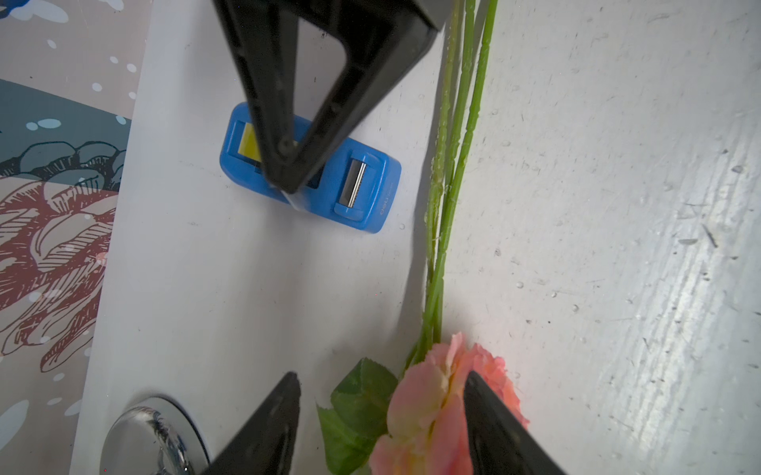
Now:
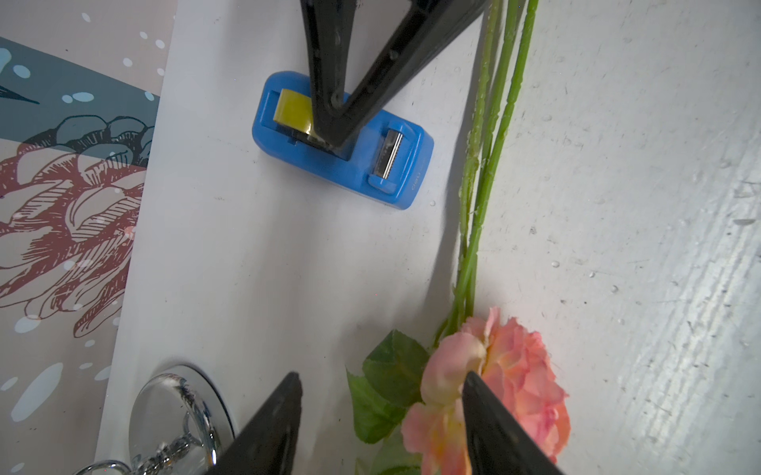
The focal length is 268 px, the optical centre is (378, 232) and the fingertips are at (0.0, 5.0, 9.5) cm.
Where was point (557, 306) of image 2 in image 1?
[523, 326]
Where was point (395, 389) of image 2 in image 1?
[364, 421]
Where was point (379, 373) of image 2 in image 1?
[347, 405]
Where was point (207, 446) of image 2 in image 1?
out of view
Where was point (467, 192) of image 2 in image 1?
[432, 217]
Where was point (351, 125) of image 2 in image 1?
[304, 171]
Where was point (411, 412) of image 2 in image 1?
[378, 445]
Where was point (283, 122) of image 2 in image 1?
[246, 155]
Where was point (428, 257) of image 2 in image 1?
[399, 280]
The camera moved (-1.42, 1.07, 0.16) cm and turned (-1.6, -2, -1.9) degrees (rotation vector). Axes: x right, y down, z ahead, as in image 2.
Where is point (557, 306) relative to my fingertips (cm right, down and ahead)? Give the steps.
Same point in image 1: (523, 326)
Lens distortion: small
Without the rotation = (523, 326) rotated by (1.6, 2, 1.9) degrees = (531, 324)
Parallax in x = 531 − 557 = -26 px
Pixels from centre = 531 − 378 = 153 px
Depth = (focal length × move right − pixels from centre × move ahead) / parallax = (268 × (-1.42) − 153 × 0.16) / (-26) = (-380.56 − 24.48) / (-26) = -405.04 / (-26) = 15.6 cm
Right of the camera ≈ 10.4 cm
Down from the camera ≈ 4.1 cm
From the fingertips = (right, down, depth) − fingertips = (10.4, 4.1, 15.6) − (0.0, 5.0, 9.5) = (10.4, -0.9, 6.1) cm
Between the fingers? no
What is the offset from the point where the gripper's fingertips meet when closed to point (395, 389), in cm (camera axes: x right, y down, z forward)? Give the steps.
Same point in image 1: (364, 421)
Lens distortion: small
Without the rotation = (364, 421) rotated by (1.6, 2, 1.9) degrees = (368, 409)
Parallax in x = 368 − 395 = -27 px
Pixels from centre = 368 − 378 = -10 px
Depth = (focal length × move right − pixels from centre × move ahead) / parallax = (268 × (-1.42) − (-10) × 0.16) / (-27) = (-380.56 − (-1.6)) / (-27) = -378.96 / (-27) = 14.0 cm
Right of the camera ≈ 0.9 cm
Down from the camera ≈ 7.7 cm
From the fingertips = (right, down, depth) − fingertips = (0.9, 7.7, 14.0) − (0.0, 5.0, 9.5) = (0.9, 2.7, 4.5) cm
Between the fingers? no
